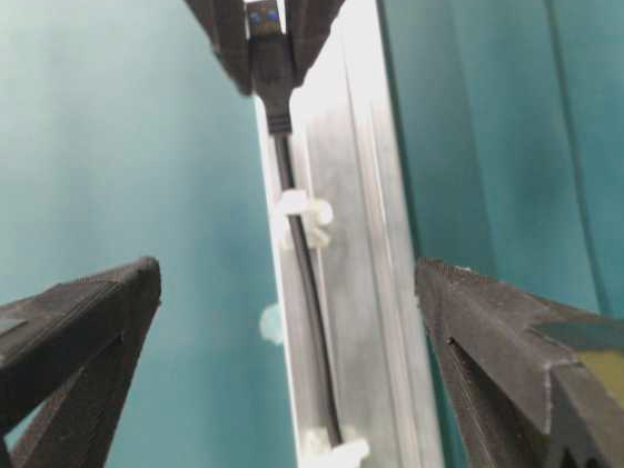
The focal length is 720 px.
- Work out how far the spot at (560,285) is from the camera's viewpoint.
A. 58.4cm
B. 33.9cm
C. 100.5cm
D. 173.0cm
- B
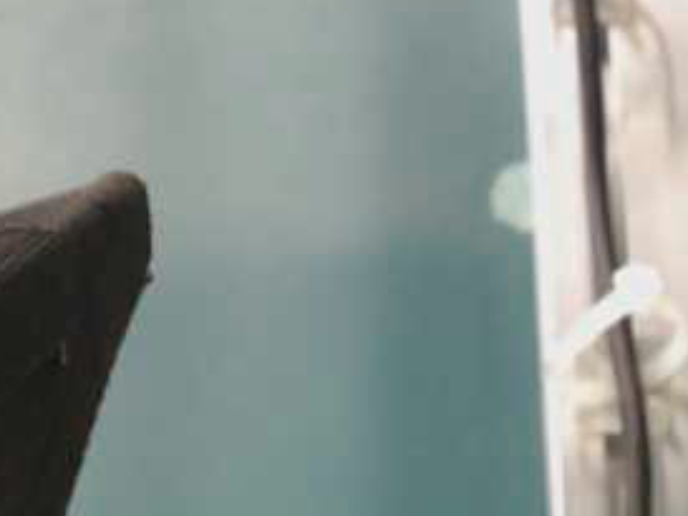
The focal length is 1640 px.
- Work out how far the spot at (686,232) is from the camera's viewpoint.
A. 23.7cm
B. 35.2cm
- B
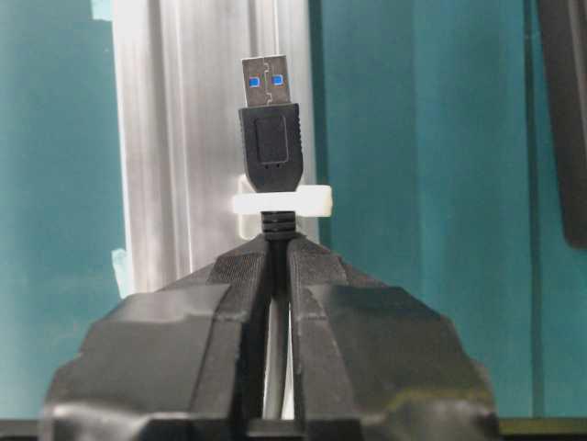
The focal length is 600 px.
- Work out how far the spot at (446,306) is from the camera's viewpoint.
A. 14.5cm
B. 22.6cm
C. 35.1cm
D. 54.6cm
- B
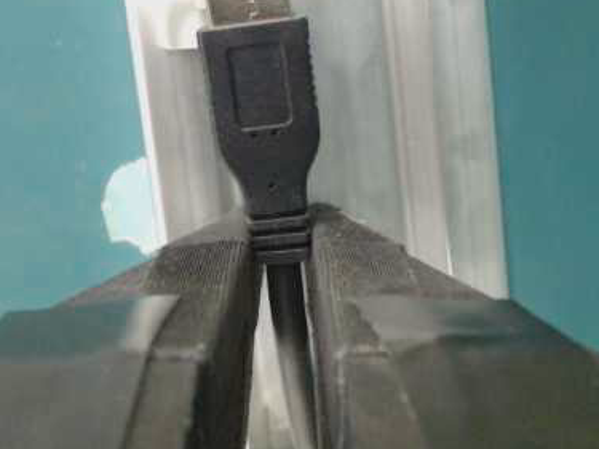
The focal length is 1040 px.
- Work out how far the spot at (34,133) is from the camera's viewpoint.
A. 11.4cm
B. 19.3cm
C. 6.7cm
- B
